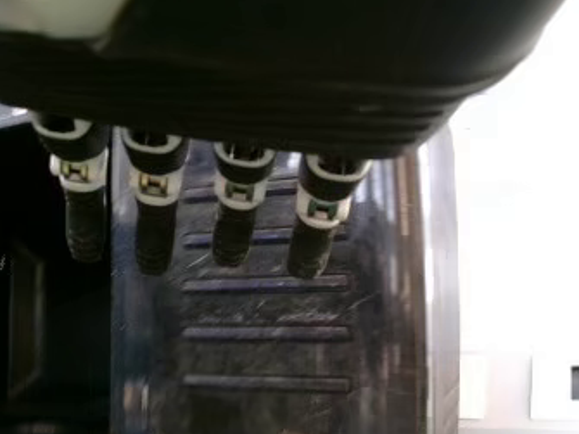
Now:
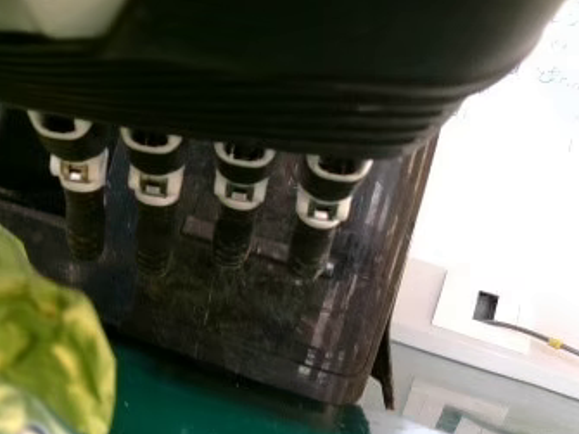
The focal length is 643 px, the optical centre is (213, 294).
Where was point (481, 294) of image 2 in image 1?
[574, 370]
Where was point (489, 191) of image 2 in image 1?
[550, 257]
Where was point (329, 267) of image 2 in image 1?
out of view
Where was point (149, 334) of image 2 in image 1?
out of view
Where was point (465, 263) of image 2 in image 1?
[547, 342]
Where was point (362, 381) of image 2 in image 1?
out of view
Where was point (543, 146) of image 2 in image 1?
out of view
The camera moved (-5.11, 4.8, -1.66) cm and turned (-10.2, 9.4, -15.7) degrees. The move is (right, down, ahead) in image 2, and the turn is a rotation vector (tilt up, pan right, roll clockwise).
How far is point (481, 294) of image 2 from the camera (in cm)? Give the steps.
Match in image 1: (574, 370)
Lens distortion: too large to triangulate
Depth ≈ 67.0 cm
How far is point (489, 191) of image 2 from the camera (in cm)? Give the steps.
Match in image 1: (550, 257)
Lens distortion: too large to triangulate
Depth ≈ 71.3 cm
